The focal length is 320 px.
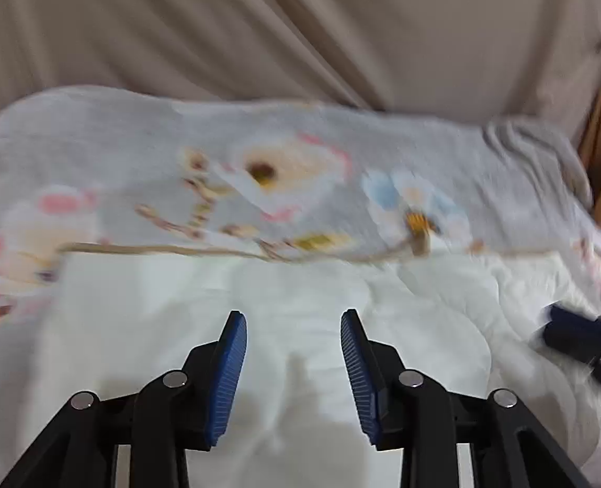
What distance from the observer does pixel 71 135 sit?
0.353m

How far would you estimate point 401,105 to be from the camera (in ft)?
1.887

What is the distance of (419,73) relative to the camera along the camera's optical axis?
51.2 cm

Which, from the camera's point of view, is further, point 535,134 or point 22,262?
point 535,134

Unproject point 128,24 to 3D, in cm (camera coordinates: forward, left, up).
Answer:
(34.4, 25.2, 32.2)

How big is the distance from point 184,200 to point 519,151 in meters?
0.639

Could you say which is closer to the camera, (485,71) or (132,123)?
(132,123)

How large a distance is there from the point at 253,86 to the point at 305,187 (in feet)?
0.741

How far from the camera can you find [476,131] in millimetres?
617

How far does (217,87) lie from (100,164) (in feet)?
0.752

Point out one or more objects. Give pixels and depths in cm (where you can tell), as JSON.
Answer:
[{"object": "large cream quilted cloth", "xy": [168, 313]}, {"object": "grey floral blanket", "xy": [273, 162], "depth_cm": 40.3}]

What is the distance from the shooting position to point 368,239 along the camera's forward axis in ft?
1.233

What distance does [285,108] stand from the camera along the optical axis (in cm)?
50.5

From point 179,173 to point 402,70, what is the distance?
16.68 inches

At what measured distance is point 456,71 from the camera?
0.515 m

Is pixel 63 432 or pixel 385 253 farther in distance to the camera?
pixel 385 253

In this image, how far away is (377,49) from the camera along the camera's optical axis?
1.515 ft

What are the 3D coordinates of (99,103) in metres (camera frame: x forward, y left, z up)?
(0.388, 0.306, 0.213)
